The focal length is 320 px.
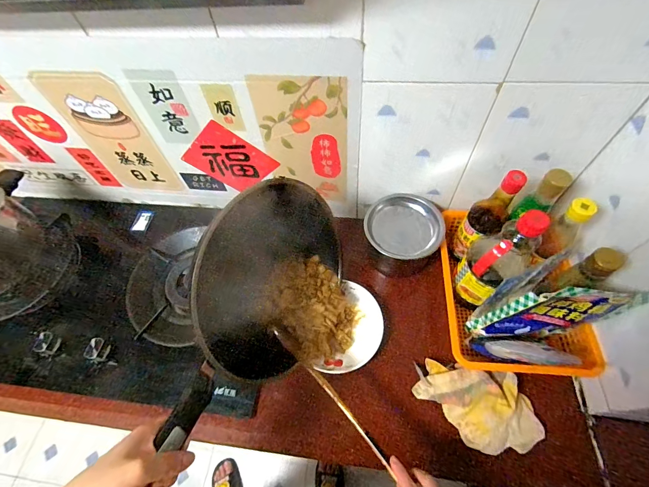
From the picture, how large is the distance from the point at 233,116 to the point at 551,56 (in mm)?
479

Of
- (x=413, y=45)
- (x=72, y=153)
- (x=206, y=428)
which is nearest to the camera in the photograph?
(x=413, y=45)

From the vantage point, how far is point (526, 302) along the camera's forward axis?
443 millimetres

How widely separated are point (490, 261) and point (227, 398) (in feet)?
1.686

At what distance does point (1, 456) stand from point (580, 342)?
1.975 meters

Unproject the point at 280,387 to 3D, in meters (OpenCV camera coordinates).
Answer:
(-0.081, 0.264, 0.591)

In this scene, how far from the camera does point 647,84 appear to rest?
0.434 m

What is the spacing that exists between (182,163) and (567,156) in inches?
29.09

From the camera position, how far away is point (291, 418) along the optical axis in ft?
1.887

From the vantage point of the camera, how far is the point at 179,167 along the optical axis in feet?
2.319

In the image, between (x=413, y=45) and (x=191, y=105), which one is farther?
(x=191, y=105)

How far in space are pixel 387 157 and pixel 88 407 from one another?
0.727 meters

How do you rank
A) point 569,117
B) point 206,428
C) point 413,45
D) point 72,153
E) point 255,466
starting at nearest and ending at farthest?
point 413,45, point 569,117, point 206,428, point 72,153, point 255,466

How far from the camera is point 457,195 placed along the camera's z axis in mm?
662

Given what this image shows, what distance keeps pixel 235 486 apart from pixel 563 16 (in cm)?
149.3

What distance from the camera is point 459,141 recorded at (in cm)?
55.1

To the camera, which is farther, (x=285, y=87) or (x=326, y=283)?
(x=326, y=283)

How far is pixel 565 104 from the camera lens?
47.9 cm

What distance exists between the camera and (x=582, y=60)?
0.423 metres

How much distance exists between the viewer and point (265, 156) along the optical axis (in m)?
0.645

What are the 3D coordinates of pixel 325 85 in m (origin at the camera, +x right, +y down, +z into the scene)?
(0.002, -0.243, 0.493)

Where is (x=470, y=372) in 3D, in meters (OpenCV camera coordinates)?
(0.246, 0.217, 0.542)

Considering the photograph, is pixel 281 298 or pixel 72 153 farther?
pixel 72 153
